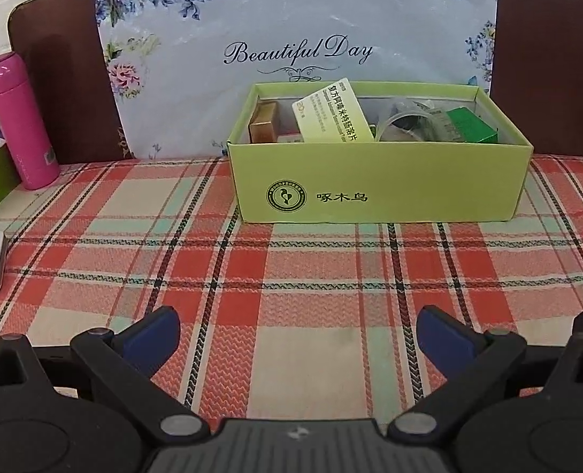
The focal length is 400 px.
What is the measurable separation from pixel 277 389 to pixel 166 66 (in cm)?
38.7

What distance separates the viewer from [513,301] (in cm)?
29.6

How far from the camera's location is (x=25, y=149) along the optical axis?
45.1cm

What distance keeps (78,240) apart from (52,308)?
0.094 meters

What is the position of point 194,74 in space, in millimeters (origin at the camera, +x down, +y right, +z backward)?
(-196, -118, -445)

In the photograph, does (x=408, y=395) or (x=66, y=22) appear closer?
(x=408, y=395)

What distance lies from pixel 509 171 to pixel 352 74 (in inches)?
8.57

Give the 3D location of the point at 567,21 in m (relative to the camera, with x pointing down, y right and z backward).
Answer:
(-0.269, 0.354, -0.360)

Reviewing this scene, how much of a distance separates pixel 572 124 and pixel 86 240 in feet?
2.107

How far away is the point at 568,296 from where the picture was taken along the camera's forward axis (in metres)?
0.291

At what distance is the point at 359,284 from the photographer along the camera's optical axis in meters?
0.322

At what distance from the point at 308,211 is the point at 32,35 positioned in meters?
0.455

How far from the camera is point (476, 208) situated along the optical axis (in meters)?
0.358

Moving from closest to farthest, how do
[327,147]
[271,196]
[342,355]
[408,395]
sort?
[408,395] < [342,355] < [327,147] < [271,196]

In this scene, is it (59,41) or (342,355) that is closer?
(342,355)

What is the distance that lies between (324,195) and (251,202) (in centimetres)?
6.8

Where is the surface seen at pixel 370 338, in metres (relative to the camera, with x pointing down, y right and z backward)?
(0.075, 0.058, -0.283)

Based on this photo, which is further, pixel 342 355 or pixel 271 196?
pixel 271 196

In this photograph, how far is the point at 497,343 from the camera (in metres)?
0.088

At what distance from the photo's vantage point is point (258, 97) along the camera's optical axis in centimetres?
45.5

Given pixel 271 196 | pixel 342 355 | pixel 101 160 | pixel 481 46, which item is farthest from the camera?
pixel 101 160

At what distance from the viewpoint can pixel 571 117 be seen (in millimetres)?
440

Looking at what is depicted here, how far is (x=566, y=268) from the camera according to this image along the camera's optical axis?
1.037 feet
